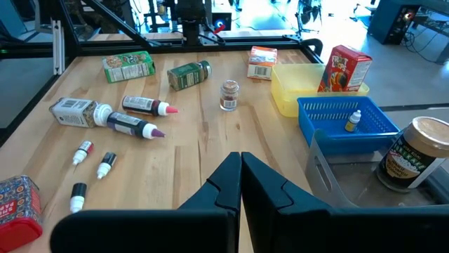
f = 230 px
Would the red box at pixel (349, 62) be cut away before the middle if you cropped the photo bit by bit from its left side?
no
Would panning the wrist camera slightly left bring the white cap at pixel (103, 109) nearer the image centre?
yes
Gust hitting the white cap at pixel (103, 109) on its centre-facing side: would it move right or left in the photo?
left
